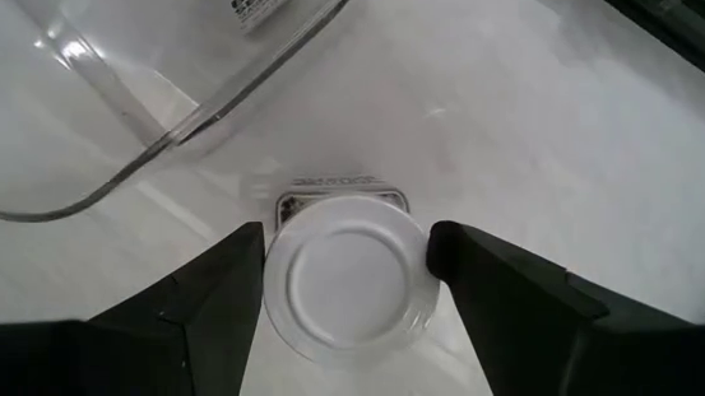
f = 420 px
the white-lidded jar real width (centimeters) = 3.9
